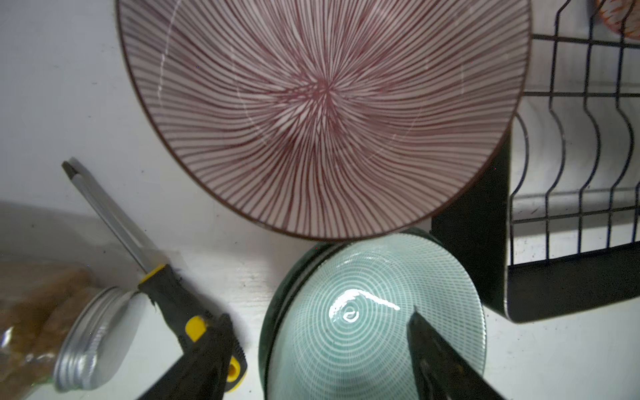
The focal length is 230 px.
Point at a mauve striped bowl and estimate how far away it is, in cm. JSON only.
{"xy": [332, 113], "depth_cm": 10.8}
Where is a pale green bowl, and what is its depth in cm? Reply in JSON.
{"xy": [341, 309], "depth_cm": 14.5}
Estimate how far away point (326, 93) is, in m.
0.11
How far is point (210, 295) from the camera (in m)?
0.15
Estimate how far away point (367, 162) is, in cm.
10.0
